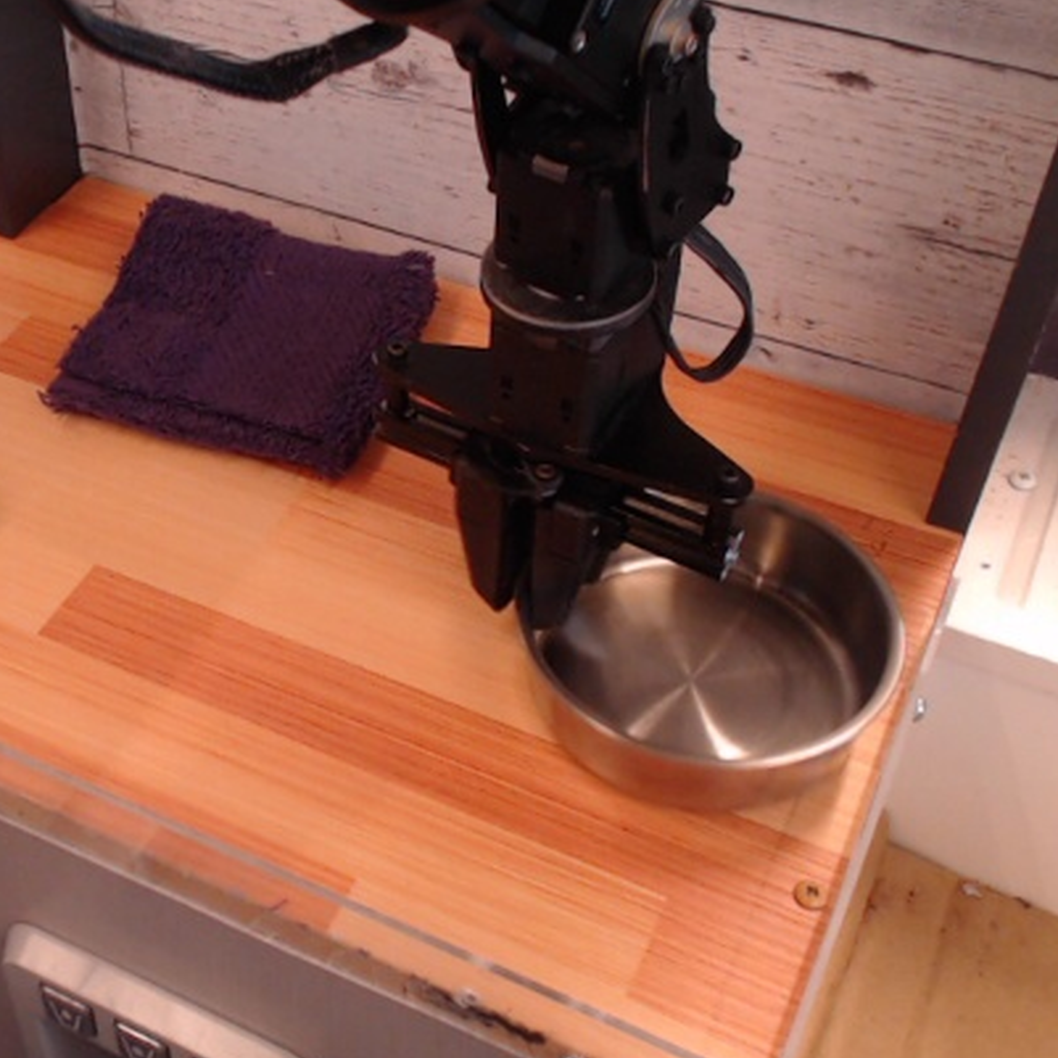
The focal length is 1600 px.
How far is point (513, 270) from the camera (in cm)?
36.3
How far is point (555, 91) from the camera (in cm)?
31.6
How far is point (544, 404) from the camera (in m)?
0.383
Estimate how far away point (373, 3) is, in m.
0.257
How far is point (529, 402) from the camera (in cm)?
38.6
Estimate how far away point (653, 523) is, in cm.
39.7
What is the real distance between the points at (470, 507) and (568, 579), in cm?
3.1
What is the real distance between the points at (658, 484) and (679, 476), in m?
0.005
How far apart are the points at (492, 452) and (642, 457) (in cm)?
4.1
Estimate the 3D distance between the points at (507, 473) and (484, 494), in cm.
0.8
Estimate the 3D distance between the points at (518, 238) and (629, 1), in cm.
7.2
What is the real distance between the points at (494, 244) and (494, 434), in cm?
5.6
